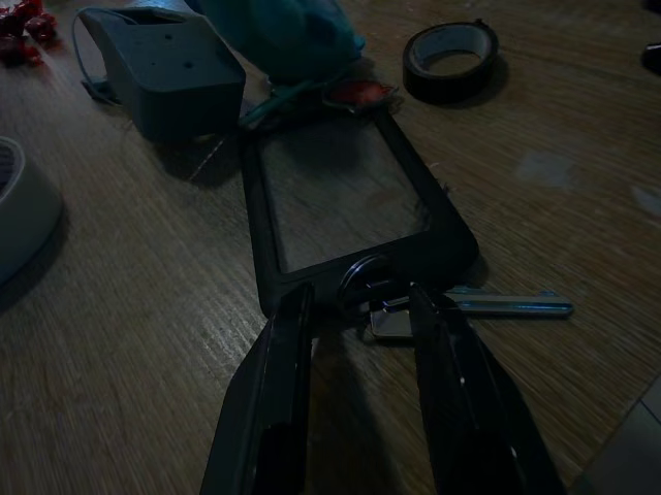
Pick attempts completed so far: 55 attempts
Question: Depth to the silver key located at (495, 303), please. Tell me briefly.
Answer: 11.8 centimeters.

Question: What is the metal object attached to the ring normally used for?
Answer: It is a key, normally used for opening and closing locks.

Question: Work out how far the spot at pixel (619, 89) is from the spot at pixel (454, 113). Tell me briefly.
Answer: Around 6.7 centimeters, point to point.

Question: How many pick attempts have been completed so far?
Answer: 55 pick attempts have been completed so far.

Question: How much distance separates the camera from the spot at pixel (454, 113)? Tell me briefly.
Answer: Close to 17.7 centimeters.

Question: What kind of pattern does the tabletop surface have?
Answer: The tabletop has a streaky wood-grain pattern.

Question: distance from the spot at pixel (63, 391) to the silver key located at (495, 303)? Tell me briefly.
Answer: Straight line: 13.4 centimeters.

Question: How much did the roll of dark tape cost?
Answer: Can't tell from the photo.

